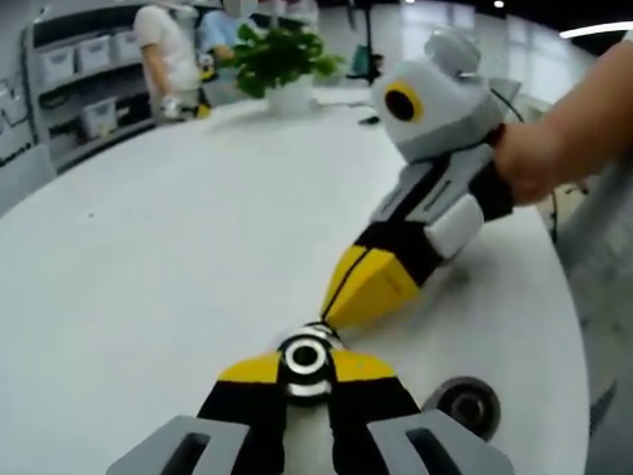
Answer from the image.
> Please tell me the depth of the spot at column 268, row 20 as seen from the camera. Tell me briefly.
I'd say 2663 millimetres.
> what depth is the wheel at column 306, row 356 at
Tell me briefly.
121 millimetres or so.
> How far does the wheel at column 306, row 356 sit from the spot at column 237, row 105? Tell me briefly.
1307 millimetres or so.
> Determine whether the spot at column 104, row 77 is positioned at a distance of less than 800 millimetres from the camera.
no
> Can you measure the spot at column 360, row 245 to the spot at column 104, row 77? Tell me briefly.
Straight line: 2681 millimetres.
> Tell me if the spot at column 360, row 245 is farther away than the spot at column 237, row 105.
no
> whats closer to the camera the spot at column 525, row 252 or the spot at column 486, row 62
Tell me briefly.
That's the spot at column 525, row 252.
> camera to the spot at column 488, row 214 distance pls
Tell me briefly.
130 millimetres from the camera.
